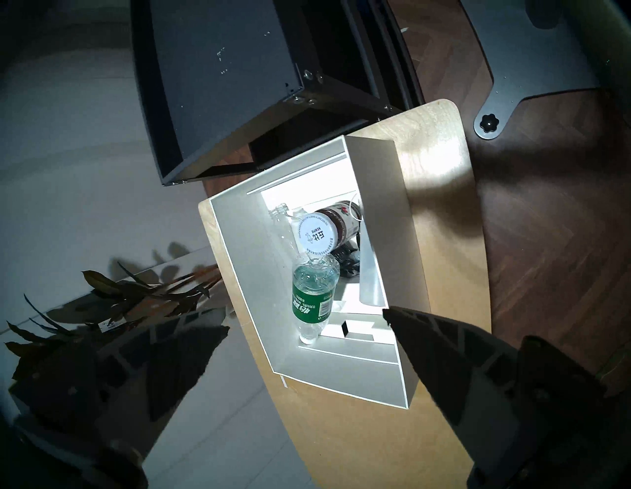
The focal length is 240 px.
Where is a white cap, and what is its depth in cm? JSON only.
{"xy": [316, 230], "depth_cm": 29.7}
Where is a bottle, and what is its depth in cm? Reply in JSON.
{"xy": [316, 275], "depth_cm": 30.3}
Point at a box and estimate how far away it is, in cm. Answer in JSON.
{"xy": [366, 365], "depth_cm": 32.3}
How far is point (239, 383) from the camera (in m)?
1.76
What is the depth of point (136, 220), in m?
1.49
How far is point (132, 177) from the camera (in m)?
1.50
